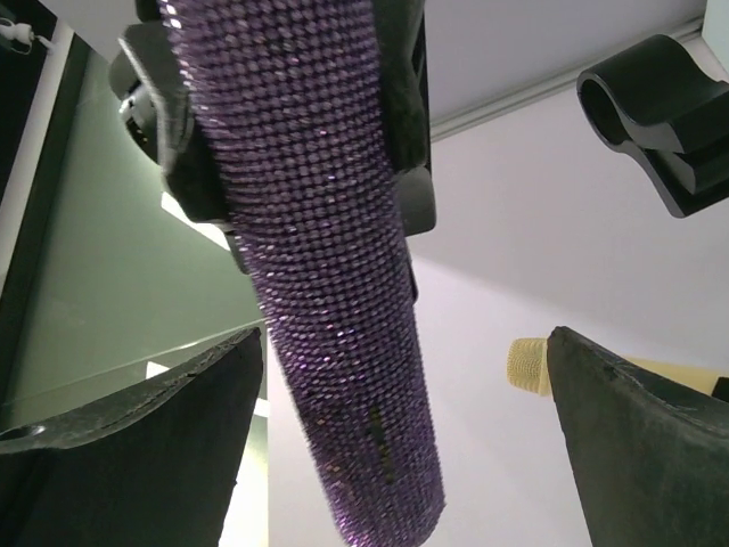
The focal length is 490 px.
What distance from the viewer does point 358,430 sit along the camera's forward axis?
0.125m

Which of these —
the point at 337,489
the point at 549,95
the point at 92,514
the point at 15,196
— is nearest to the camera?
the point at 92,514

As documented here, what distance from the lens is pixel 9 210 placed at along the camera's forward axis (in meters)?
1.625

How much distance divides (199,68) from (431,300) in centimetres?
80.3

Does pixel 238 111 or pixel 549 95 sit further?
pixel 549 95

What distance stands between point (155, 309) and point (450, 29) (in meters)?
0.950

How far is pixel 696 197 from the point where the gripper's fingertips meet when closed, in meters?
0.150

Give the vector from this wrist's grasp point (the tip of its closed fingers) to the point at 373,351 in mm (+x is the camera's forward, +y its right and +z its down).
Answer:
(-33, -10, -1)

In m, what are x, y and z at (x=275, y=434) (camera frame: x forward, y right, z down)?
(0.907, -0.160, 0.293)

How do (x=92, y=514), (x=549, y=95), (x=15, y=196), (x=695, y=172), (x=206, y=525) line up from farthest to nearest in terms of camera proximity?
1. (x=15, y=196)
2. (x=549, y=95)
3. (x=695, y=172)
4. (x=206, y=525)
5. (x=92, y=514)

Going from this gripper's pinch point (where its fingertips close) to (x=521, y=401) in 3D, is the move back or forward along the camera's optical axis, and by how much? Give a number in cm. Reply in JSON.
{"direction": "forward", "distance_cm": 58.3}

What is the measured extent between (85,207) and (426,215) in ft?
5.468

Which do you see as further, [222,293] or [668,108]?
[222,293]

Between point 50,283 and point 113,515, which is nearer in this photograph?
point 113,515

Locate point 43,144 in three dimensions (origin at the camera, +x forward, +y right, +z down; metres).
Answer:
(1.732, -1.065, -0.432)

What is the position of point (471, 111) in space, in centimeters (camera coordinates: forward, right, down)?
(98.5, 21.9, -33.1)

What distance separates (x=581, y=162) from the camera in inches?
33.27

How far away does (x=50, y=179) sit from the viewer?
1.704 metres

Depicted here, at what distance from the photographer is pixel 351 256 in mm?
104

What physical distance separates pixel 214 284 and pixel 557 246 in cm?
80.0

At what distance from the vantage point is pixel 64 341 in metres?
1.380

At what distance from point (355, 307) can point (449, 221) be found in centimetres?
83.8

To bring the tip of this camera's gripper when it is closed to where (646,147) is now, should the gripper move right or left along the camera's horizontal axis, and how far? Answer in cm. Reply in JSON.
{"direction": "right", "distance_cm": 11.5}

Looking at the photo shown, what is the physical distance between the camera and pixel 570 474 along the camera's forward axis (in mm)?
661

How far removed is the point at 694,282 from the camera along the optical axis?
26.86 inches

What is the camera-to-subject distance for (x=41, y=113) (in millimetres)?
1800

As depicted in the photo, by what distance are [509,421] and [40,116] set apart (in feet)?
6.143
